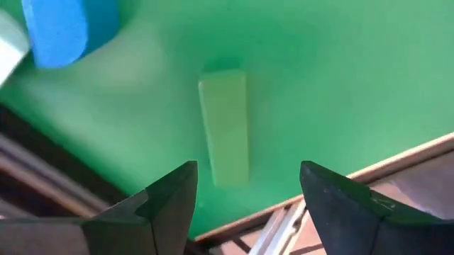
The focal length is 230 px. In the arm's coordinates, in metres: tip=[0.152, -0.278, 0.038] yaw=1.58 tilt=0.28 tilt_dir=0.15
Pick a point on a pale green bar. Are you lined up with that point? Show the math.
Pale green bar: pixel (225, 127)
Where the gripper would land: (243, 125)
Error right in the picture ~ -0.011 m
Error up in the picture ~ -0.002 m
Picture right, in the arm's axes = (cos(yaw), sin(yaw)) = (cos(1.58), sin(1.58)) = (-0.009, 1.000)
Picture up, in the arm's axes = (-sin(yaw), cos(yaw)) = (-1.000, -0.009)
Move = error right * picture right + error up * picture up = -0.011 * (-0.009, 1.000) + (-0.002) * (-1.000, -0.009) = (0.002, -0.011) m
Target = tip + move = (0.152, -0.278) + (0.002, -0.011) = (0.154, -0.289) m
Length of the move = sqrt(0.002**2 + (-0.011)**2) = 0.011 m
Lined up (within 0.02 m)? 0.011 < 0.02, so yes
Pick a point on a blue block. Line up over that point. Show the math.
Blue block: pixel (61, 30)
Where the gripper would land: (243, 125)
Error right in the picture ~ -0.072 m
Error up in the picture ~ 0.060 m
Picture right, in the arm's axes = (cos(yaw), sin(yaw)) = (cos(1.58), sin(1.58)) = (-0.009, 1.000)
Picture up, in the arm's axes = (-sin(yaw), cos(yaw)) = (-1.000, -0.009)
Move = error right * picture right + error up * picture up = -0.072 * (-0.009, 1.000) + 0.060 * (-1.000, -0.009) = (-0.059, -0.073) m
Target = tip + move = (0.152, -0.278) + (-0.059, -0.073) = (0.093, -0.351) m
Length of the move = sqrt((-0.059)**2 + (-0.073)**2) = 0.094 m
Lined up already (within 0.02 m)? 0.094 >= 0.02, so no
